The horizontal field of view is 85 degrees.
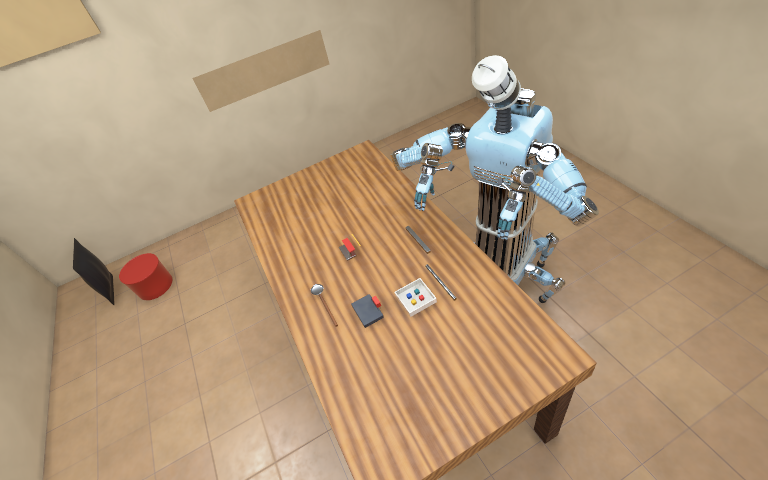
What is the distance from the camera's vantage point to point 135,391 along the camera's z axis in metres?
2.606

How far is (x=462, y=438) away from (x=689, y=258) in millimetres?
2076

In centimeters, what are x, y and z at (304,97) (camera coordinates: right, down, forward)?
(-64.5, -115.7, 341.6)

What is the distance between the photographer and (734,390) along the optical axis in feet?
6.663

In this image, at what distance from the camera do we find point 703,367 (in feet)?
6.976

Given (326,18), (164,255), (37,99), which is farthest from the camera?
(164,255)

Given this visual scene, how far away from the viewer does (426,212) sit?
6.925 feet

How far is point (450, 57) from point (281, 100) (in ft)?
5.267

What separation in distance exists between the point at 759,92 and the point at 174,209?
3860 mm

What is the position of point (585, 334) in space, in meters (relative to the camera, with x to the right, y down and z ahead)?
(1.126, 0.528, 2.352)

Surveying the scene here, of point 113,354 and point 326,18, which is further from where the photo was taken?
point 326,18

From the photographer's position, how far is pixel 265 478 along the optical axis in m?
2.129

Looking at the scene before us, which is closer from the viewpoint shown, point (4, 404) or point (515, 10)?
point (4, 404)

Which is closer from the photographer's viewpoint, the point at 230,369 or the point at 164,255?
the point at 230,369

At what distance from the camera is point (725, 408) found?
198.5 centimetres

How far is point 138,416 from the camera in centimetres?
248.6

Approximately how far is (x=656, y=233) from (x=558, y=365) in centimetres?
178.0

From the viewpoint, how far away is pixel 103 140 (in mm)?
2920

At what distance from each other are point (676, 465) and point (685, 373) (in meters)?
0.471

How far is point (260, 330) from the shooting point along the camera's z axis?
275.6 centimetres

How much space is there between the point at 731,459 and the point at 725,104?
5.722 ft

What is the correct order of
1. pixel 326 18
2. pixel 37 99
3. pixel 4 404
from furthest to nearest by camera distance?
pixel 326 18
pixel 37 99
pixel 4 404

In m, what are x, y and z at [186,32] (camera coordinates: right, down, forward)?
(-1.301, -1.367, 2.772)
